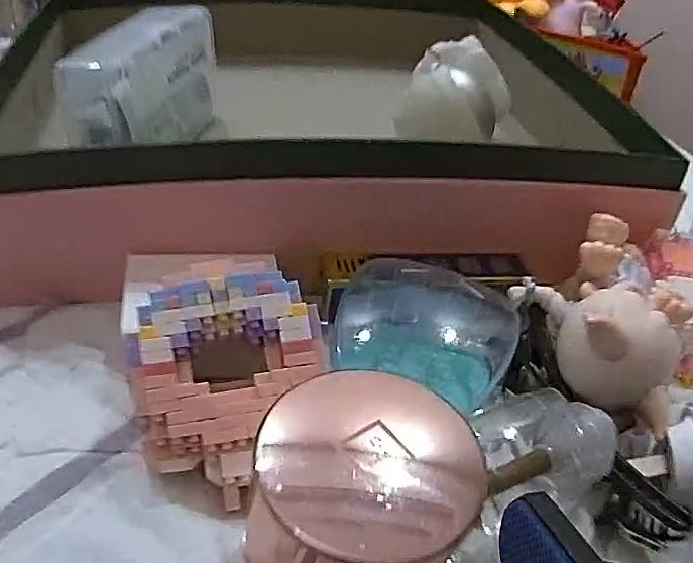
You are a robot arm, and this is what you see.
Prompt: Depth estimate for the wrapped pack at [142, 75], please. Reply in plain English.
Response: The depth of the wrapped pack at [142, 75] is 22.8 cm.

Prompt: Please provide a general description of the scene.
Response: An assortment of small items is gathered on a pale cloth in front of a large open pink box with a dark rim. The items include a structure of small pastel bricks, a shiny pink round object, a clear rounded object with a turquoise lower part, and a pale figure with a round head. Inside the box are a pack in clear wrapping and a glossy whitish object.

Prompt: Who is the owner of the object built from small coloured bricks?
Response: The photo does not show who owns it.

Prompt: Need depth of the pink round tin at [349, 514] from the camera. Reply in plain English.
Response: Along the camera's viewing axis, the pink round tin at [349, 514] is 10.4 cm out.

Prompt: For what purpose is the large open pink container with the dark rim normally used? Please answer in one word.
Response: Storage

